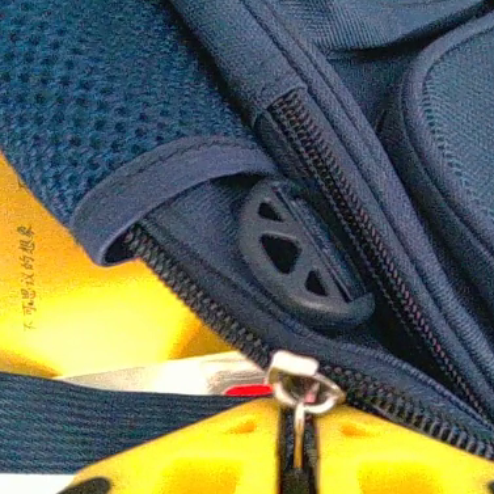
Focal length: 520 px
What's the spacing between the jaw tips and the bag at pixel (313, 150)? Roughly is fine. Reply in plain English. approx 2 inches
